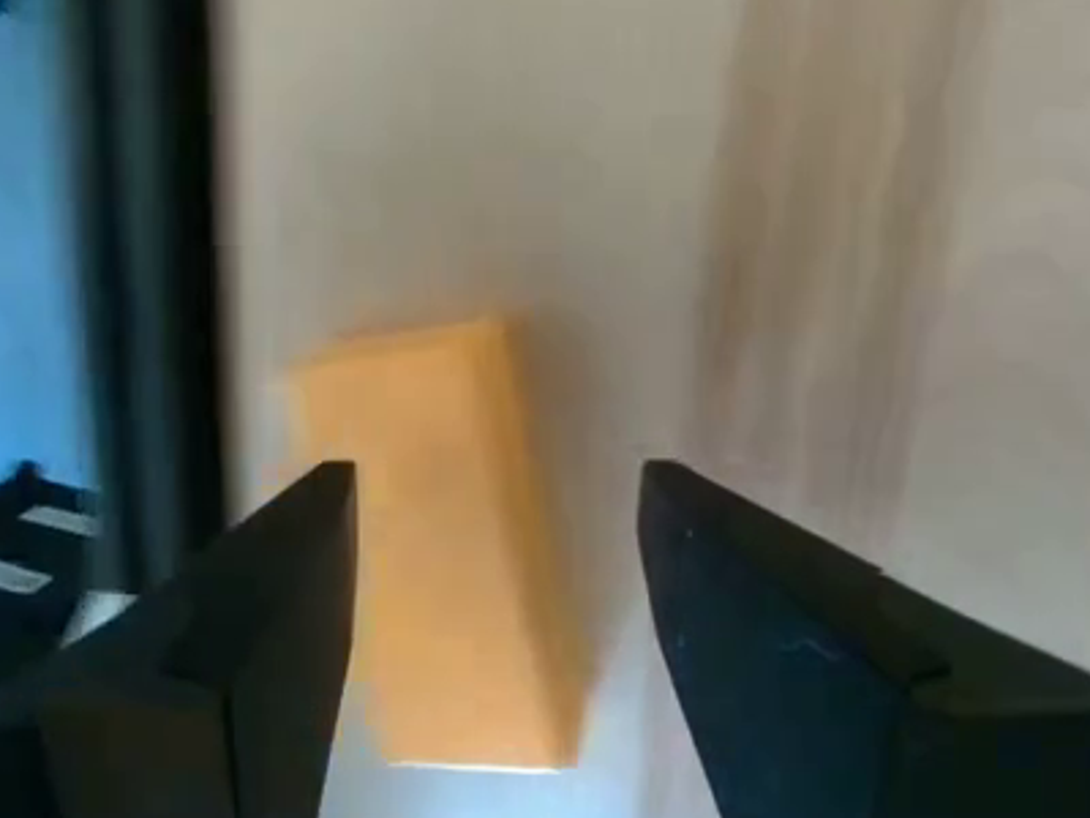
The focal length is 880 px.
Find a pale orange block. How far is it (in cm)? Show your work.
Location: (410, 399)
Edge pixels: (390, 337), (490, 764)
Span in the image = sqrt((490 - 390)**2 + (764 - 337)**2) = 439 px
Physical span ~ 6.1 cm
Distance from the camera = focal length * physical span / span in the image = 880 * 6.1 / 439 = 12.2 cm
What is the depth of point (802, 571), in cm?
7.3
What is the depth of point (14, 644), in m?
0.28
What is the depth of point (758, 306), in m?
0.11
